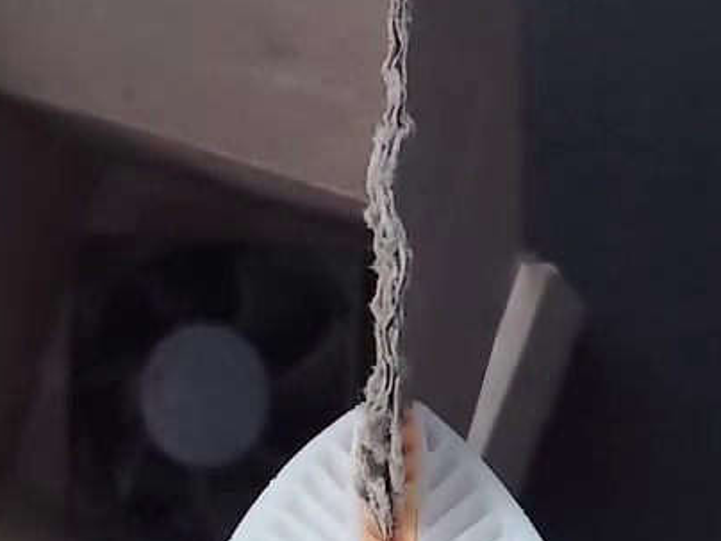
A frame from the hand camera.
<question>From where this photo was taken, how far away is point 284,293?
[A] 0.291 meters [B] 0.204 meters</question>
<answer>A</answer>
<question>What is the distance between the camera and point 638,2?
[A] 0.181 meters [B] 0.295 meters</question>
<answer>B</answer>
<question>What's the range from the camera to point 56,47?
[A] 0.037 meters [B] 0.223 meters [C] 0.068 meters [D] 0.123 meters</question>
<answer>B</answer>
